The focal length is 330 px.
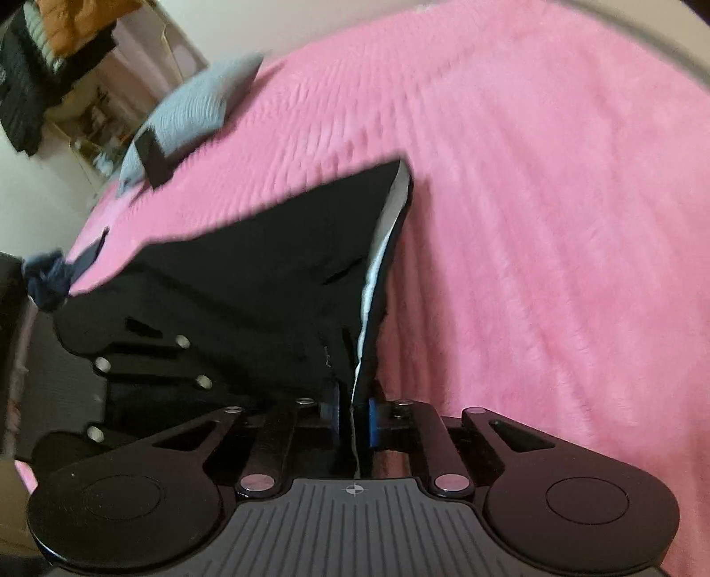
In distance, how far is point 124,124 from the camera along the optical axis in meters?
1.70

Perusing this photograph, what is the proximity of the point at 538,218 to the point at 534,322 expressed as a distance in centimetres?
7.5

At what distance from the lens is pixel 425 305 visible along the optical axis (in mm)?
197

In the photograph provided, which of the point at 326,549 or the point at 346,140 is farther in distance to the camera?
the point at 346,140

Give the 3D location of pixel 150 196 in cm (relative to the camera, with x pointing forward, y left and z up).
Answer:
(62.3, 44.2, 24.9)

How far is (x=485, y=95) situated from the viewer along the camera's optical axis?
0.915ft

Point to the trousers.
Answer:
(266,266)

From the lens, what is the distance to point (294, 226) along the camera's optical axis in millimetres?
244

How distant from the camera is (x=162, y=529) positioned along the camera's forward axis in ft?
0.13

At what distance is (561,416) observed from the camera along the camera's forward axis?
0.429 feet

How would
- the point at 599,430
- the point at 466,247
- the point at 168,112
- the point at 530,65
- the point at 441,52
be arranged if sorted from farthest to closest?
1. the point at 168,112
2. the point at 441,52
3. the point at 530,65
4. the point at 466,247
5. the point at 599,430

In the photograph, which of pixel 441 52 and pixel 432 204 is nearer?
pixel 432 204

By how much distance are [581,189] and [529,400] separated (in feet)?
0.50

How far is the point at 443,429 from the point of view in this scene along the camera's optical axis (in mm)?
79

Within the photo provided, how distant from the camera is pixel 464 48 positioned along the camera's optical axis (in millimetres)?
368

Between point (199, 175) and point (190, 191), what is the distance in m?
0.04

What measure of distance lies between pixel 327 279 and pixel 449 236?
0.09 meters

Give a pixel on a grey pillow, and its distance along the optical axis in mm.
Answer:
(195, 102), 542 mm

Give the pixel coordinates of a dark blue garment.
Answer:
[45,275]

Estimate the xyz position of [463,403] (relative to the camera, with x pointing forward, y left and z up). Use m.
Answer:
(0.159, -0.060, -0.049)
